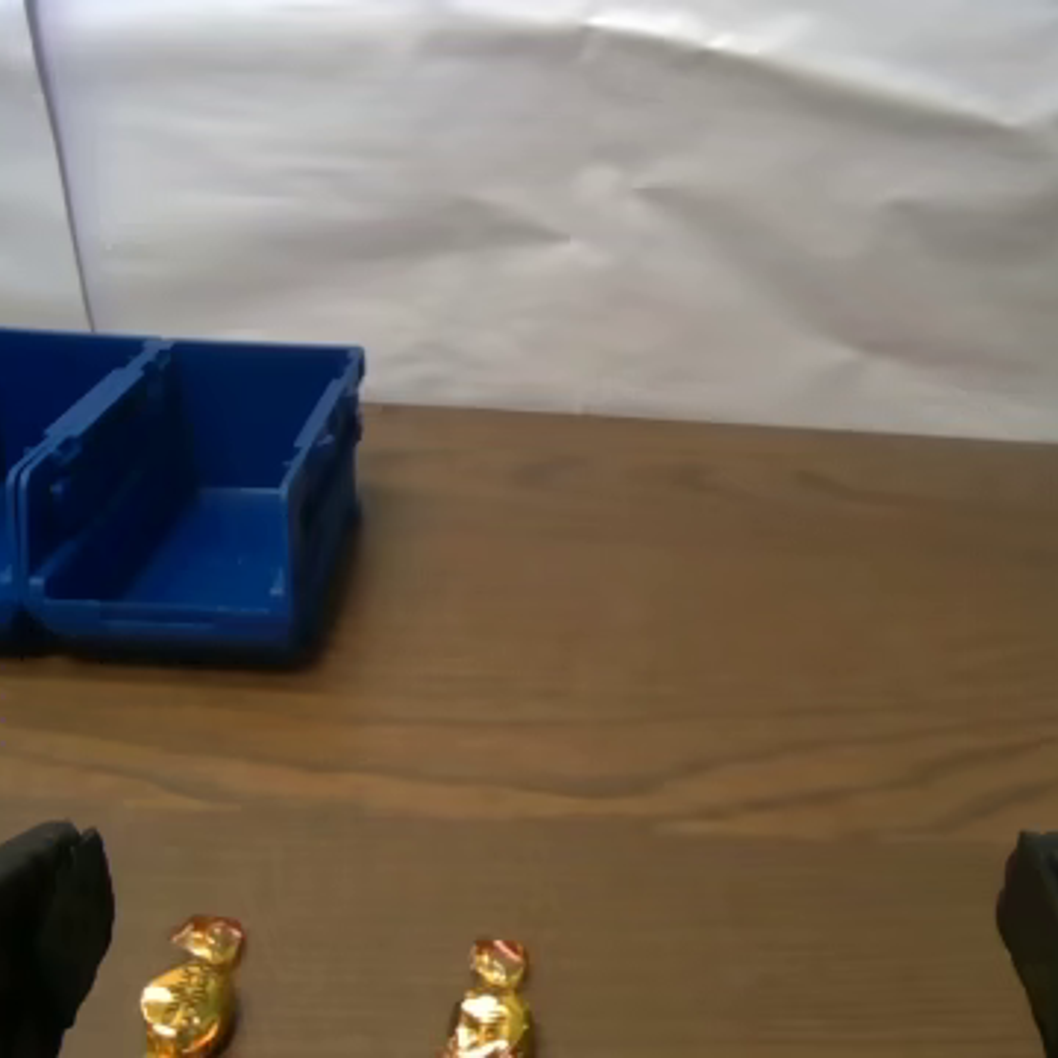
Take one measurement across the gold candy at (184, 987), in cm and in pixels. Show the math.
Physical span ≈ 2.2 cm
Opposite edges: (145, 987), (233, 987)
Span in pixels = 233 - 145 = 88 px
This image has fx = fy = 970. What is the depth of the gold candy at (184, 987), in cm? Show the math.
Distance = focal length · physical span / span in pixels = 970 · 2.2 / 88 = 24.2 cm
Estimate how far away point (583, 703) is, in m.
0.373
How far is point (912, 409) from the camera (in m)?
0.617
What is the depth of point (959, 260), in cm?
56.7
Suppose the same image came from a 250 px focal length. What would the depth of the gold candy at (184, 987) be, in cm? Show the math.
Distance = focal length · physical span / span in pixels = 250 · 2.2 / 88 = 6.2 cm
